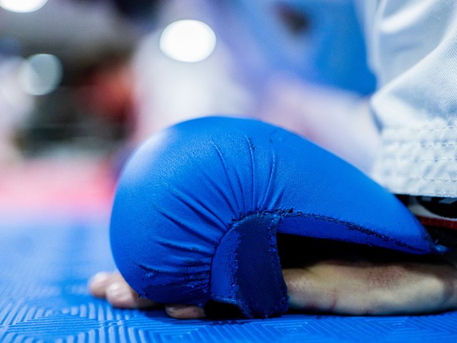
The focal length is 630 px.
the spot at column 329, row 284 distance from lens: 13.6 in
measured distance the karate hand protector at column 240, row 213 to the spot at column 426, row 276: 4.7 in
the karate hand protector depth estimate: 12.6 in
